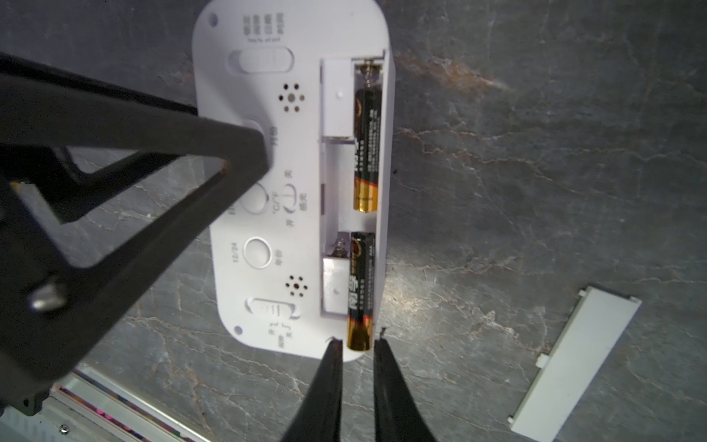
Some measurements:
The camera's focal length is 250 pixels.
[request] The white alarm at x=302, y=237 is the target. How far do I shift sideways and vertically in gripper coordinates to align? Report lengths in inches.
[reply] left: 0.9, then up: 1.4
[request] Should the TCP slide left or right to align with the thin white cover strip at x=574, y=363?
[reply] right
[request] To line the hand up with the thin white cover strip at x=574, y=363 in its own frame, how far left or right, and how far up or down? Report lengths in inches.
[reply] right: 4.7, then down: 1.7
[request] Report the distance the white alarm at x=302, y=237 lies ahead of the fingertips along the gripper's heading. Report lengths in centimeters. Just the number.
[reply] 2.4
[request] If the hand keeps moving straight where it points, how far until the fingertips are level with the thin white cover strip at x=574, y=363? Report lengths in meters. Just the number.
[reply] 0.027
